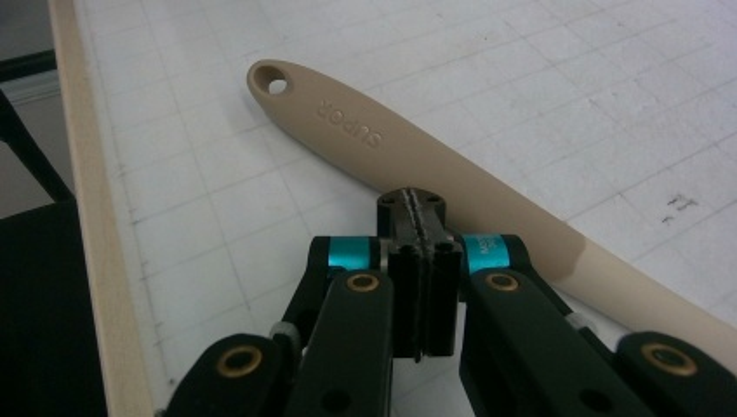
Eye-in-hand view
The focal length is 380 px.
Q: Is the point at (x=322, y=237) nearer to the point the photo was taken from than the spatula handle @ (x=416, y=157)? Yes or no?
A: yes
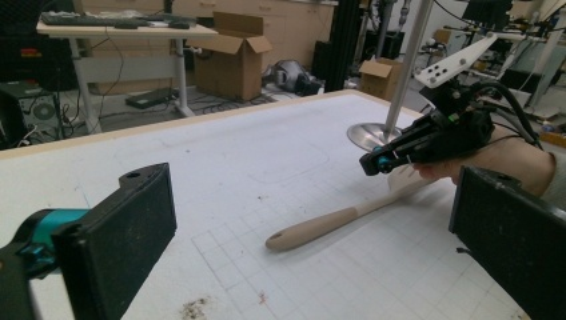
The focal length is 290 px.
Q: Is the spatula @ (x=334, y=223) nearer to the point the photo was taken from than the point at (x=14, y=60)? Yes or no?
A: yes
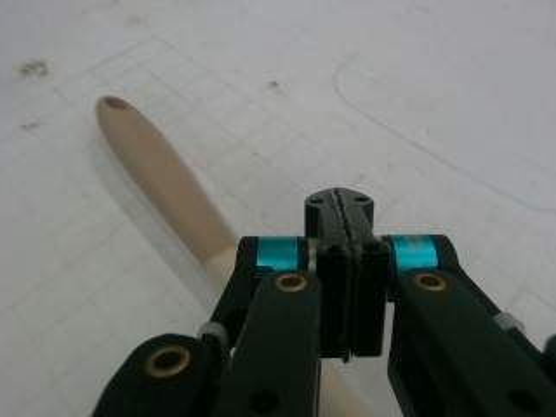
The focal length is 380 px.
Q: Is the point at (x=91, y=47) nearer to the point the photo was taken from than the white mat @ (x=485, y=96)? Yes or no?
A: no
